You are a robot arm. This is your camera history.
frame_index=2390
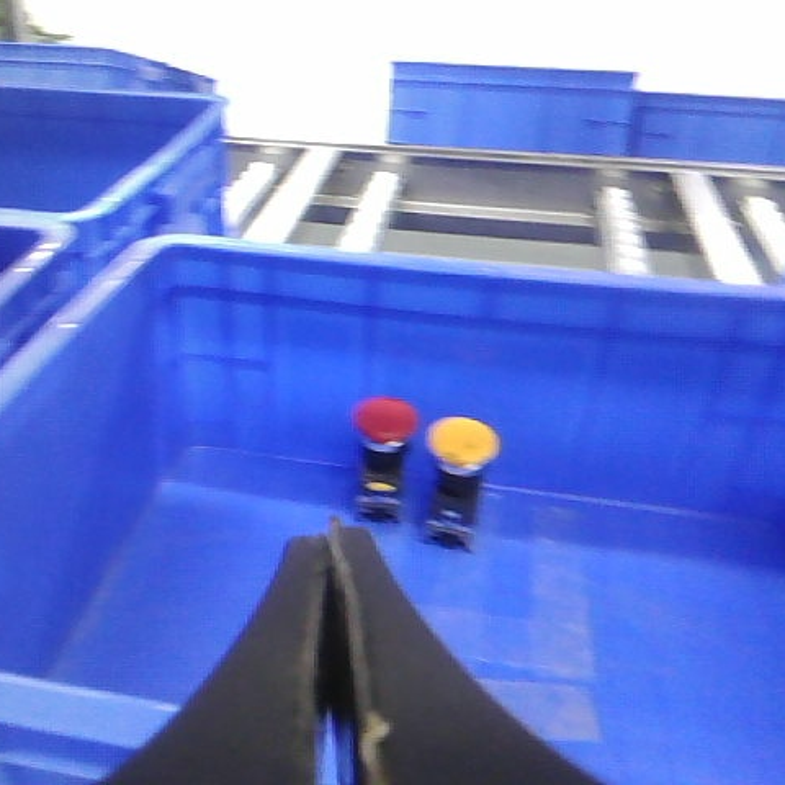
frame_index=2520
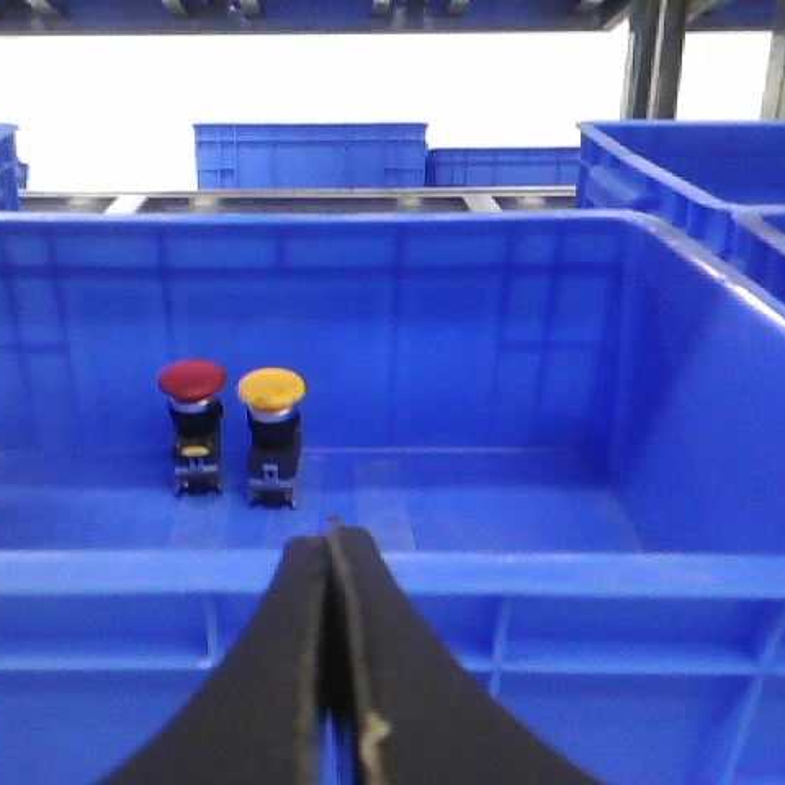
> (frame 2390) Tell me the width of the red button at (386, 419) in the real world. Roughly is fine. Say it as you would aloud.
Thirty-seven millimetres
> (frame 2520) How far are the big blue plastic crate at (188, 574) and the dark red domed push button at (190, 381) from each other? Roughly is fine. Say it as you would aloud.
Two hundred sixty-six millimetres
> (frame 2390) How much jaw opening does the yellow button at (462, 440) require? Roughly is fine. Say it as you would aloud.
Thirty-nine millimetres
